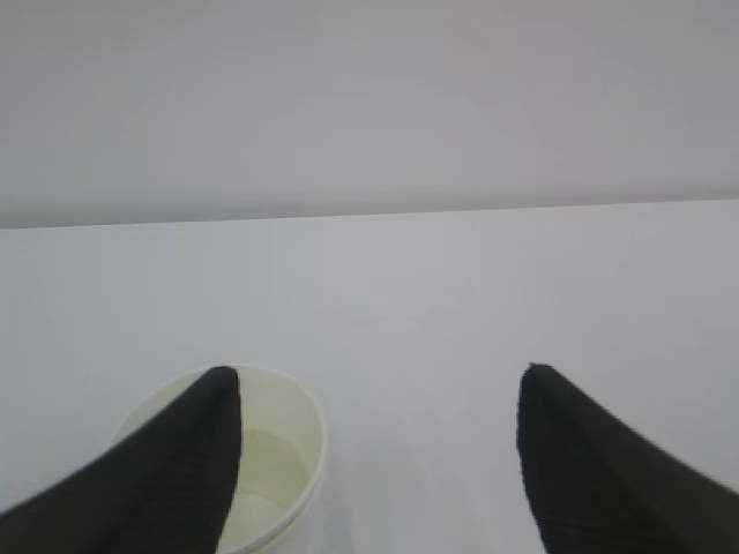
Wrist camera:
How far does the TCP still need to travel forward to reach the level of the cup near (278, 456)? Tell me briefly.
Estimated 0.076 m.
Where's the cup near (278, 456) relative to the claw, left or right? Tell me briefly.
The cup near (278, 456)? left.
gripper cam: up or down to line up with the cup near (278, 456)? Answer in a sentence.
Nudge it down.
